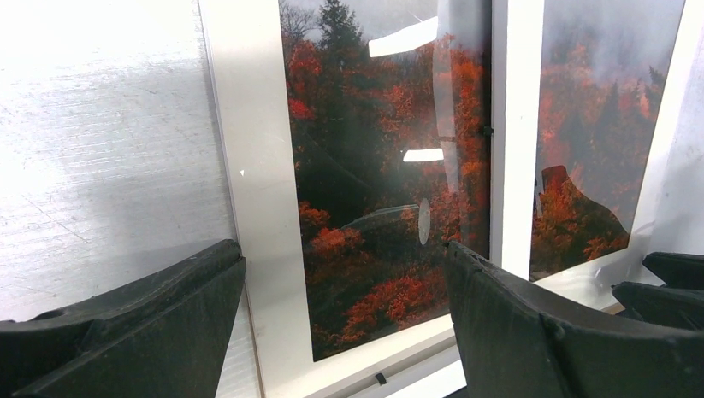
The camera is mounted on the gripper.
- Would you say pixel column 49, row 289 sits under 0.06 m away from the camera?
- no
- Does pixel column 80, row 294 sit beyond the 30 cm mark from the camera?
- no
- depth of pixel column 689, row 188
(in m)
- 0.296 m
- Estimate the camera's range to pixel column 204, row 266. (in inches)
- 4.4 in
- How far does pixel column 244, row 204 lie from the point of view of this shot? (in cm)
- 14.4 cm
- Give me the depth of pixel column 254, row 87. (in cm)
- 13.4 cm
